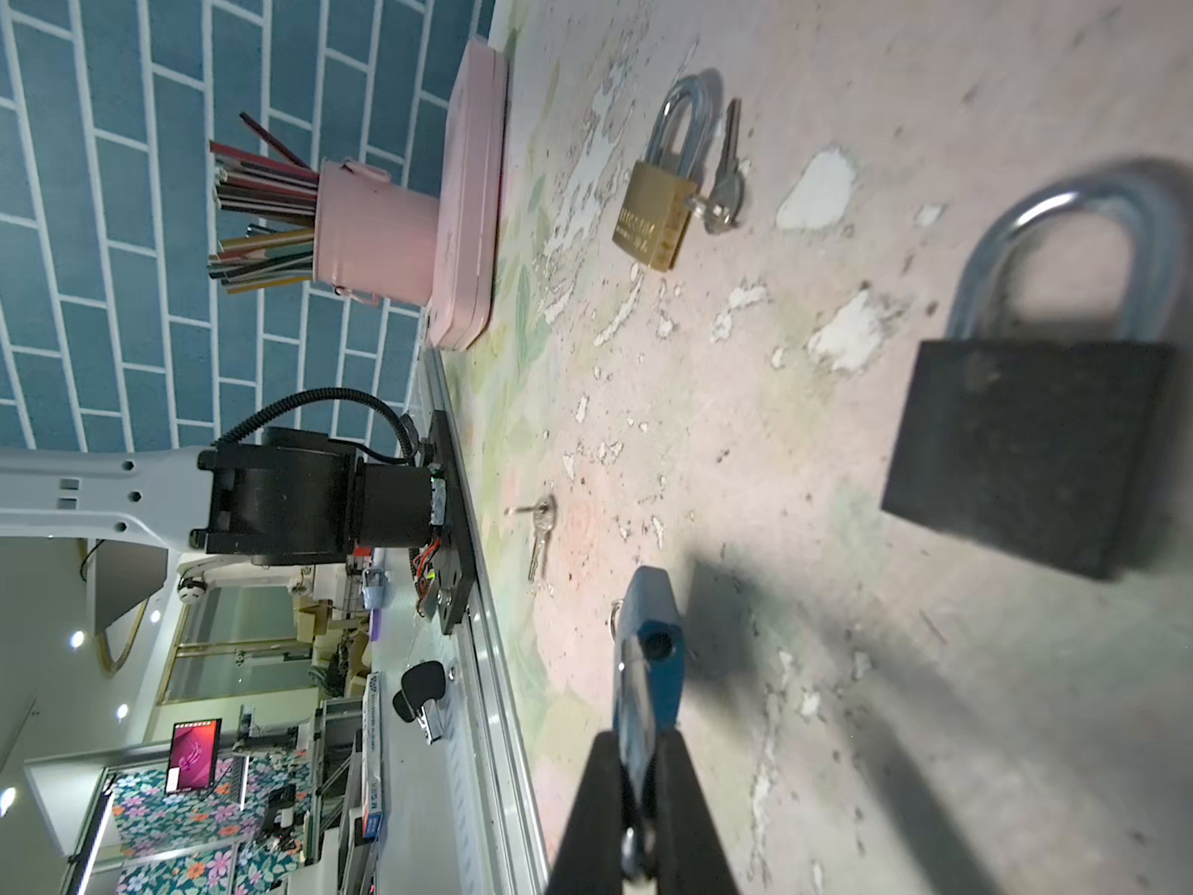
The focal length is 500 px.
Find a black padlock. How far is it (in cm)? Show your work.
Pixel: (1030, 421)
Edges: (998, 548), (1092, 172)
Apparent size = √((1092 − 998)² + (548 − 172)²) = 388 px
Physical size ≈ 5.5 cm
Depth = focal length × physical size ÷ apparent size = 500 × 5.5 ÷ 388 = 7.1 cm
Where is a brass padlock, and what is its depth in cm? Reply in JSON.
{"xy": [657, 194], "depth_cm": 16.3}
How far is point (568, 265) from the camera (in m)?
0.248
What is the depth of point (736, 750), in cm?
12.7
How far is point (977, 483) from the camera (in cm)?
7.5
